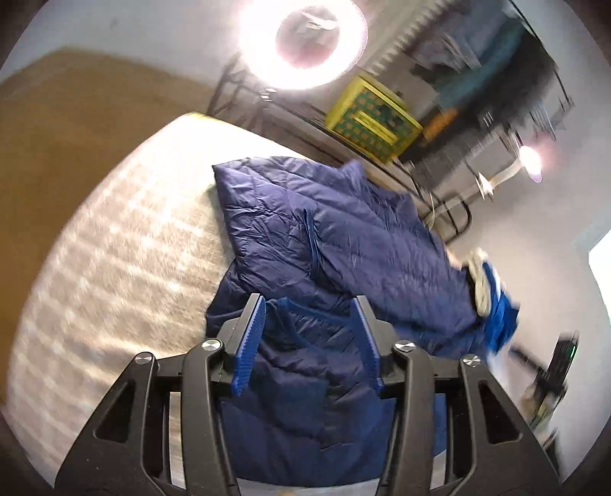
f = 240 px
Q1. Where along the depth axis is the glaring round lamp located at (302,42), counting from the camera? No need to be exact.
A1. approx. 15 in

Q2. Give me the range from the camera to the bed located at (115,248). No need to be exact.
A2. approx. 8 in

Q3. I want to know how far point (373,100) is from the camera. No need to be exact.
A3. approx. 31 in

Q4. closest to cam between point (187,245) and point (462,144)?
A4. point (187,245)

